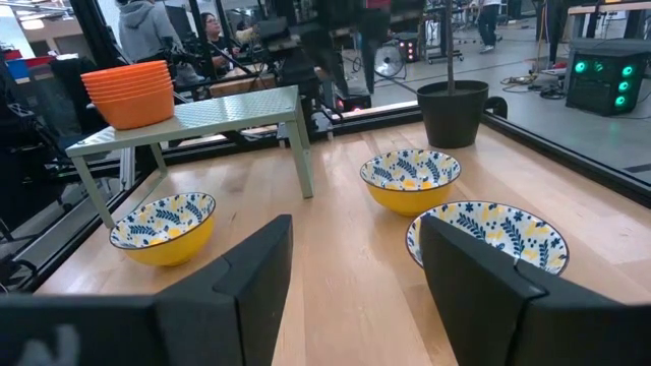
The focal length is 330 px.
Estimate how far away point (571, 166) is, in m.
0.51
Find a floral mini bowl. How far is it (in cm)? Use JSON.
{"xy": [502, 225], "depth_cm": 32.6}
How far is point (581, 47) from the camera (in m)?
2.74
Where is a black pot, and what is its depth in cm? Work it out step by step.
Position in the image: (453, 112)
Edges: (423, 114), (481, 114)
Apparent size = 481 - 423 = 58 px
True size: about 10.6 cm
Distance = focal length * true size / apparent size = 330 * 10.6 / 58 = 60.3 cm
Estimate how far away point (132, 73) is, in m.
0.51
